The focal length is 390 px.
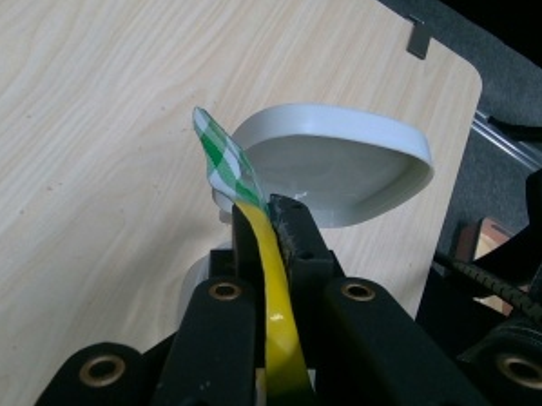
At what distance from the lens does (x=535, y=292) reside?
0.264m

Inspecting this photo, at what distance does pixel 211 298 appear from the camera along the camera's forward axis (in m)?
0.070

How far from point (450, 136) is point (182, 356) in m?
0.397

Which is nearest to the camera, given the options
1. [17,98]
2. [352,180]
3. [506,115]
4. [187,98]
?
[352,180]

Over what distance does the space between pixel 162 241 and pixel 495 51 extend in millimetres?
1588

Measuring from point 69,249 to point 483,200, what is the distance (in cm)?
125.4

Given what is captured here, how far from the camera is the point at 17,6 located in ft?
0.925

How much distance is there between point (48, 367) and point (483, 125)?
139.4cm

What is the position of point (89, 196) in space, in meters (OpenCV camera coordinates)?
(-0.125, -0.004, 0.260)

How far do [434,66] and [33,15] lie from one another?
1.225 ft

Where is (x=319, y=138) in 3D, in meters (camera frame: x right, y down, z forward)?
(0.016, -0.021, 0.131)

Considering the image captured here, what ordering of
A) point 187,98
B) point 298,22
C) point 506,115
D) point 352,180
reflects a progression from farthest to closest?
1. point 506,115
2. point 298,22
3. point 187,98
4. point 352,180

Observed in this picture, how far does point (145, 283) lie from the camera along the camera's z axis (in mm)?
256

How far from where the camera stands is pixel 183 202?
0.927 feet

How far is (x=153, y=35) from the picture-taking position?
1.036 feet

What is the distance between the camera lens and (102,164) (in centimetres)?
26.9

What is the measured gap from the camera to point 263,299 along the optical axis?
3.15 inches

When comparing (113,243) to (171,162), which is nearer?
(113,243)

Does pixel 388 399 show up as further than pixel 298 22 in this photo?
No

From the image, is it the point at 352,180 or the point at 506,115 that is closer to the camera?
the point at 352,180

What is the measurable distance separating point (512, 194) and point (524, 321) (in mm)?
1198

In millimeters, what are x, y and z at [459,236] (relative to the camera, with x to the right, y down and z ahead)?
(530, 95, 1170)

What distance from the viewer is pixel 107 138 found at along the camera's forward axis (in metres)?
0.276
